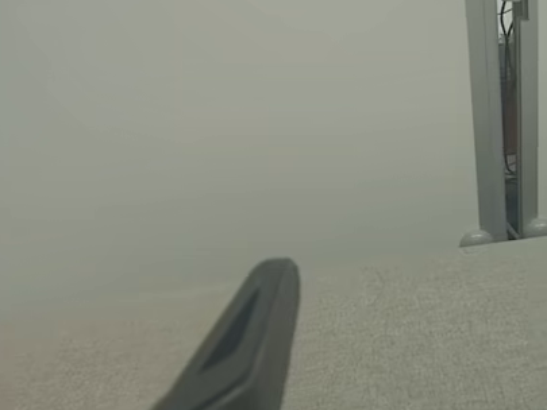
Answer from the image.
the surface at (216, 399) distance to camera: 8.0 cm
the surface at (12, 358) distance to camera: 41.8 cm
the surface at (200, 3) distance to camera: 66.0 cm
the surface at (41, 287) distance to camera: 80.9 cm
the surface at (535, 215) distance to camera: 70.8 cm
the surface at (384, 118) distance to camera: 67.7 cm
